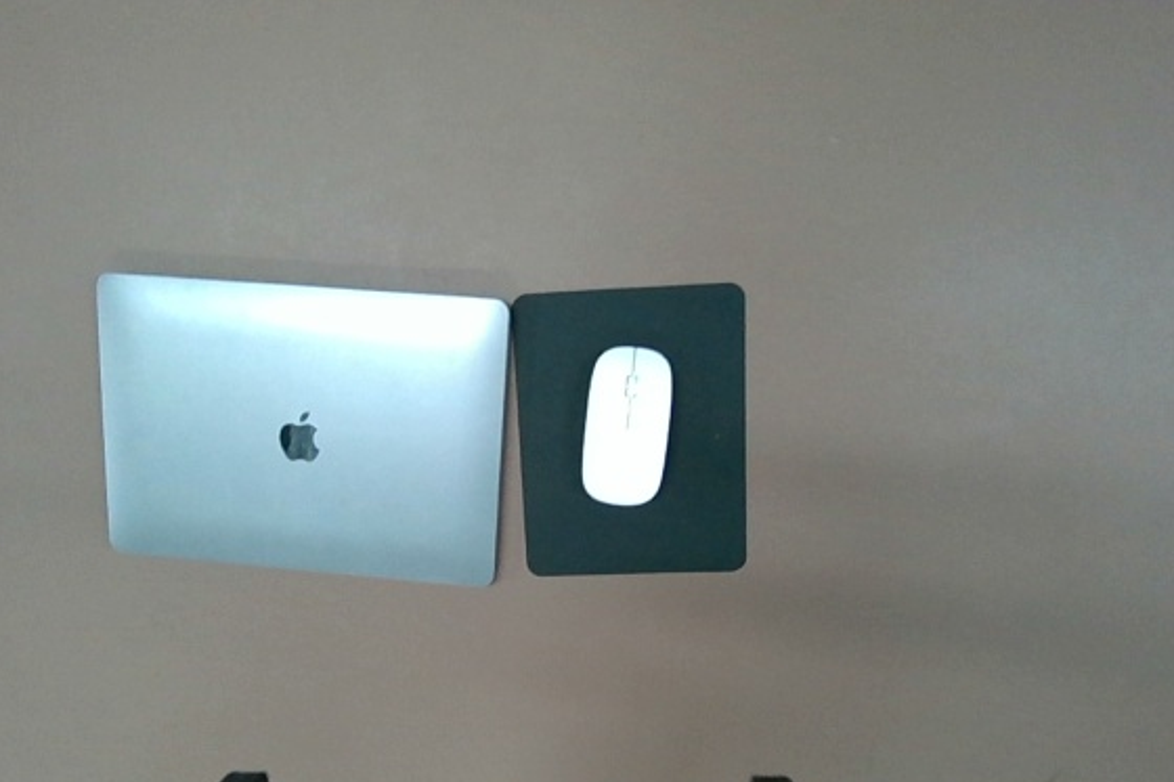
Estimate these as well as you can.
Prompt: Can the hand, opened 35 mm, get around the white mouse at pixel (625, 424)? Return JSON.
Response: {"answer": false}

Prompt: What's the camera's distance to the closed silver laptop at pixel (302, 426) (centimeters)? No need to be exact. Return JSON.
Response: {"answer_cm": 60}

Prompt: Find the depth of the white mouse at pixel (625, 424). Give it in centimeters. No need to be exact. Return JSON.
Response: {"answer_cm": 57}

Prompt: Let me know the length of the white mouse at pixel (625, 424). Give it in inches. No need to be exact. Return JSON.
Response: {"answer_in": 4}

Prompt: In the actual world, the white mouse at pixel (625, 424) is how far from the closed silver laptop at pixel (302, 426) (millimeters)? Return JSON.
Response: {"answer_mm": 237}

